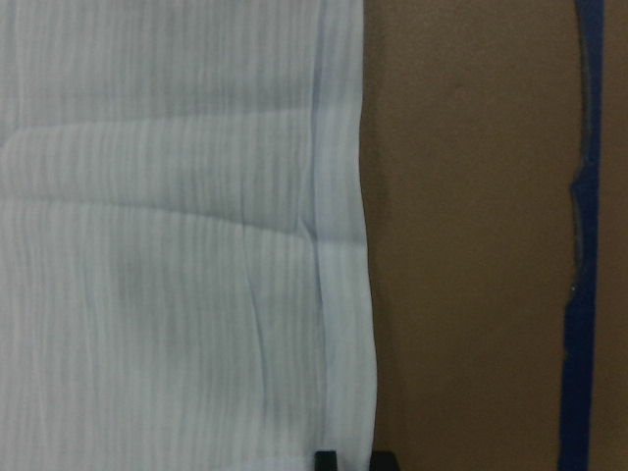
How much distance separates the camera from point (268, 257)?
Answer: Approx. 159 millimeters.
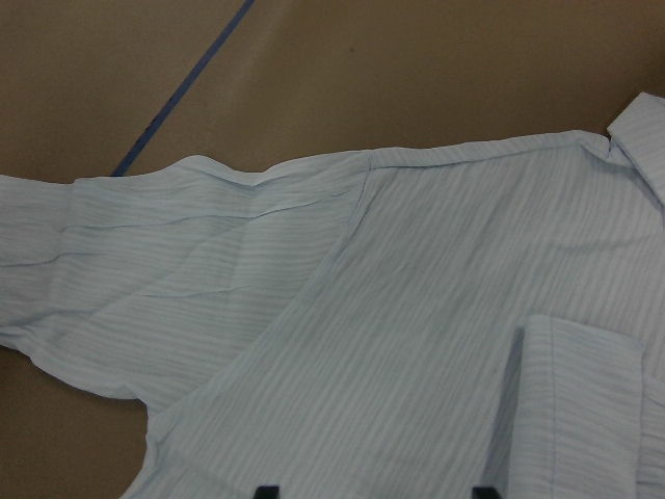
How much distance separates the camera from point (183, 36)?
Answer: Approx. 438 millimeters.
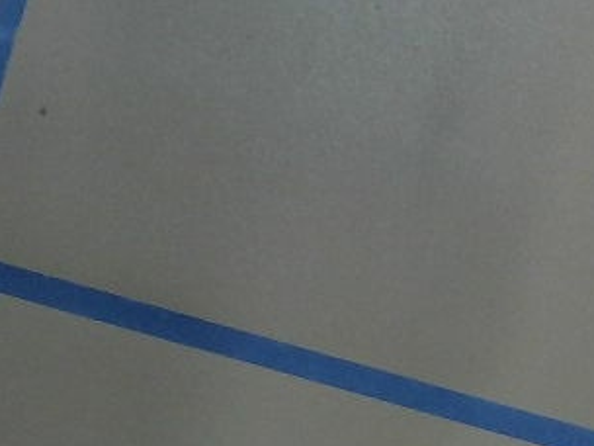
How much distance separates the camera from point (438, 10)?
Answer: Approx. 321 millimeters.
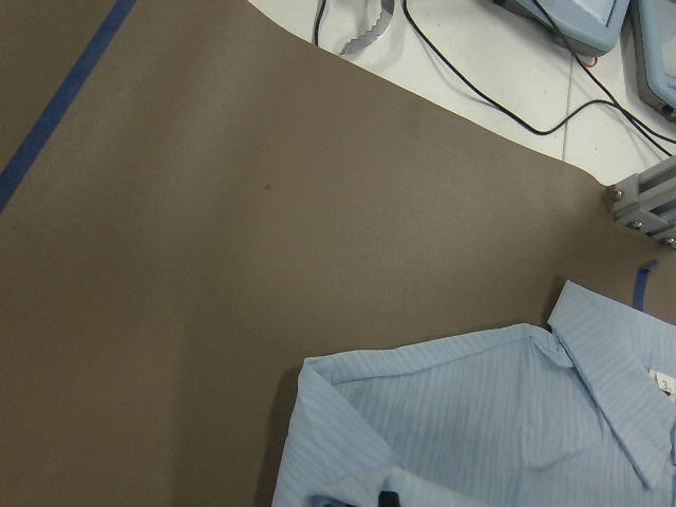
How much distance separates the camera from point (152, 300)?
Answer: Approx. 249 millimeters.
